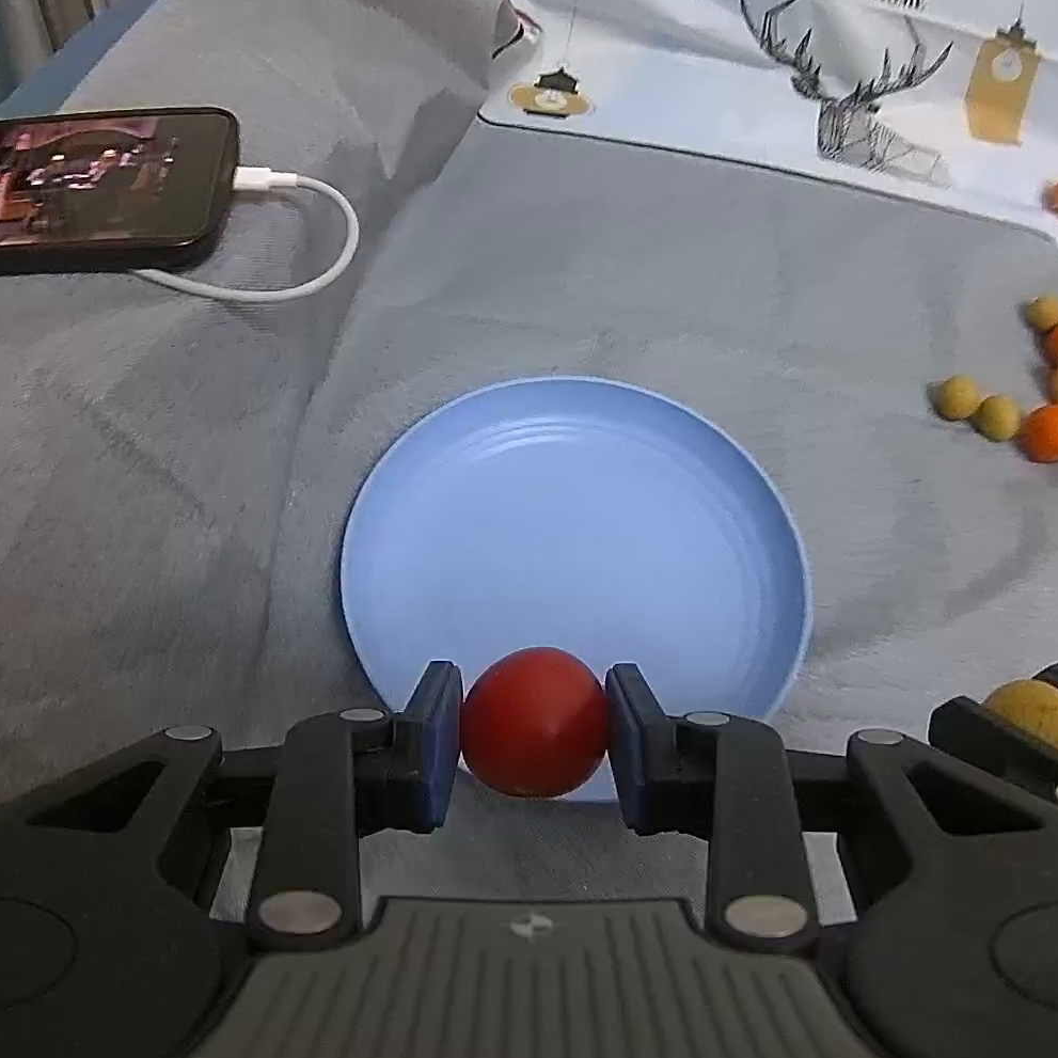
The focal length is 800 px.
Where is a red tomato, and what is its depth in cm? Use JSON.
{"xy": [534, 722], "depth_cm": 13.2}
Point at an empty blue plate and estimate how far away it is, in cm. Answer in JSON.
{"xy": [577, 524], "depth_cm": 35.3}
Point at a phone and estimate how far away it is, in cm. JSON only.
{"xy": [37, 195], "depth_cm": 21.7}
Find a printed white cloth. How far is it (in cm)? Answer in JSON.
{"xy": [881, 65], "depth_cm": 54.3}
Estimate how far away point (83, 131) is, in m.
0.236
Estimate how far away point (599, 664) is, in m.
0.322
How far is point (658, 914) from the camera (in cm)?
6.0
